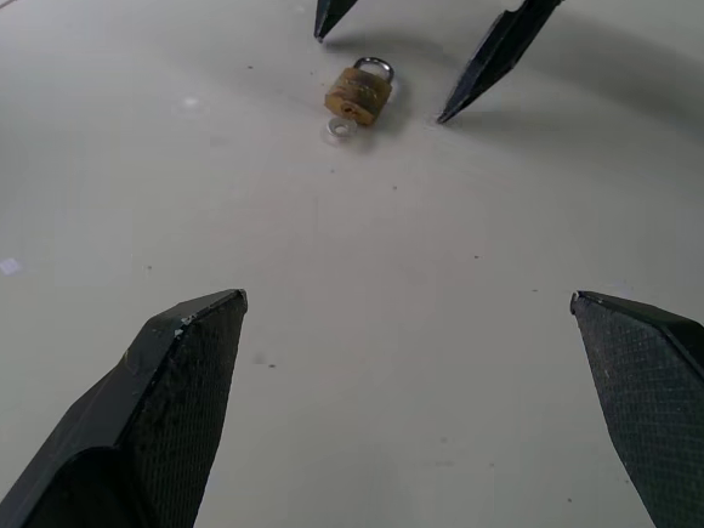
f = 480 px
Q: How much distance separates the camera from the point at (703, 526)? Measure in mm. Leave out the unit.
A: 61
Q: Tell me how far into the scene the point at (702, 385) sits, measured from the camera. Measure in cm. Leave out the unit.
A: 6.3
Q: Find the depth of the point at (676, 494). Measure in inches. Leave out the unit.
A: 2.6
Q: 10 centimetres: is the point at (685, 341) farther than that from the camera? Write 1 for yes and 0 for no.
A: 0
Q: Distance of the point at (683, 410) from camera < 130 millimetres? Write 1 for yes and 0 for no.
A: 1
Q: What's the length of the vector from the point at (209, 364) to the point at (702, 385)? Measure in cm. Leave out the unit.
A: 7.3
